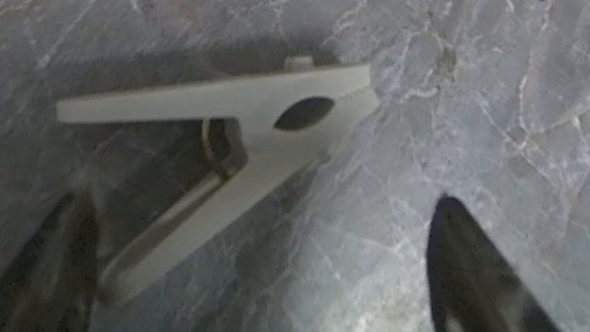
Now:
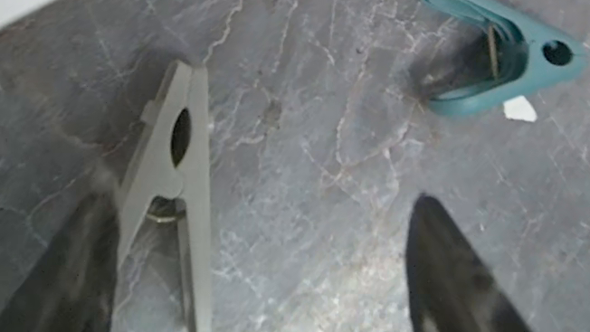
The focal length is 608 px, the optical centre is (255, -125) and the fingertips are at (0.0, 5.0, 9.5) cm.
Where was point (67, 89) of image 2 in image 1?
[213, 14]
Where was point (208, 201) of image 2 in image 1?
[371, 165]
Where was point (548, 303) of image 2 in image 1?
out of view
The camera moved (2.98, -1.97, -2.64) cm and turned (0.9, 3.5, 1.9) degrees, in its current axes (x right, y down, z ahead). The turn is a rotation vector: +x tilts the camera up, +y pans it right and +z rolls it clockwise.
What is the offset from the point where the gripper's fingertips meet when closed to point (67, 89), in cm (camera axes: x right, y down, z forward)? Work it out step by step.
Same point in image 1: (213, 14)
Lens distortion: small
With the camera's turn undone = (213, 14) rotated by (-0.9, -3.5, -1.9) degrees = (180, 27)
Parallax in x = 180 − 67 = 113 px
Pixels from centre = 180 − 255 = -75 px
Depth = (focal length × move right − pixels from centre × move ahead) ÷ parallax = (608 × 2.98 − (-75) × (-2.64)) ÷ 113 = (1811.84 − 198) ÷ 113 = 1613.84 ÷ 113 = 14.3 cm
Right of the camera ≈ -4.4 cm
Down from the camera ≈ 4.7 cm
From the fingertips = (right, down, depth) − fingertips = (-4.4, 4.7, 14.3) − (0.0, 5.0, 9.5) = (-4.4, -0.3, 4.8) cm
If I closed now, would that point be between the fingertips? no
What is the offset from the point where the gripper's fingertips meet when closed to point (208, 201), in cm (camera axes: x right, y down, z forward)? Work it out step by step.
Same point in image 1: (371, 165)
Lens distortion: small
With the camera's turn undone = (371, 165) rotated by (-0.9, -3.5, -1.9) degrees = (343, 170)
Parallax in x = 343 − 208 = 135 px
Pixels from centre = 343 − 255 = 88 px
Depth = (focal length × move right − pixels from centre × move ahead) ÷ parallax = (608 × 2.98 − 88 × (-2.64)) ÷ 135 = (1811.84 − (-232.32)) ÷ 135 = 2044.16 ÷ 135 = 15.1 cm
Right of the camera ≈ -1.2 cm
Down from the camera ≈ 7.6 cm
From the fingertips = (right, down, depth) − fingertips = (-1.2, 7.6, 15.1) − (0.0, 5.0, 9.5) = (-1.2, 2.6, 5.6) cm
If I closed now, would that point be between the fingertips? no
